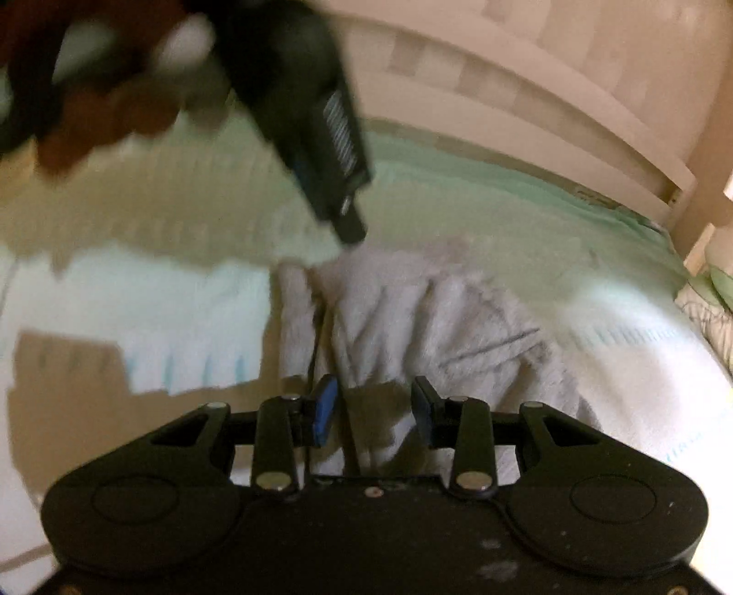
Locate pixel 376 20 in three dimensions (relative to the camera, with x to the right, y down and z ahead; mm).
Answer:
(6, -374, 330)

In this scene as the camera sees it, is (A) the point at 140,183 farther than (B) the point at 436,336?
Yes

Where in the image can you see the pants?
(412, 311)

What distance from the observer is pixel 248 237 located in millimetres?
279

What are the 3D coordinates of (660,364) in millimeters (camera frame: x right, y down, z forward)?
(358, 72, 307)

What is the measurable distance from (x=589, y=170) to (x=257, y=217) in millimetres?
672

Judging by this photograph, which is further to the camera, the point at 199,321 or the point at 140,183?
the point at 140,183

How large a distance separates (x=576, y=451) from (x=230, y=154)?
1.458 feet

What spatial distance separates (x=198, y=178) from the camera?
1.066 feet

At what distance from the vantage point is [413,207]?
397 mm

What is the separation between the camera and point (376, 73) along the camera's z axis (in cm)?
39.4

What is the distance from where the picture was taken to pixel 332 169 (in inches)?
5.59

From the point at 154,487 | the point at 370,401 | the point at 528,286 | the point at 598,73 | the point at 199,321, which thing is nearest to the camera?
the point at 154,487

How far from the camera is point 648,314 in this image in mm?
391

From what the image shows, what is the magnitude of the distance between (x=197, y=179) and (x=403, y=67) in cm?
31.4

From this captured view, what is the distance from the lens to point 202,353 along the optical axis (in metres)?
0.188

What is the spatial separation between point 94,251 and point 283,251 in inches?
6.87

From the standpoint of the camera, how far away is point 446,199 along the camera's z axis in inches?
17.10
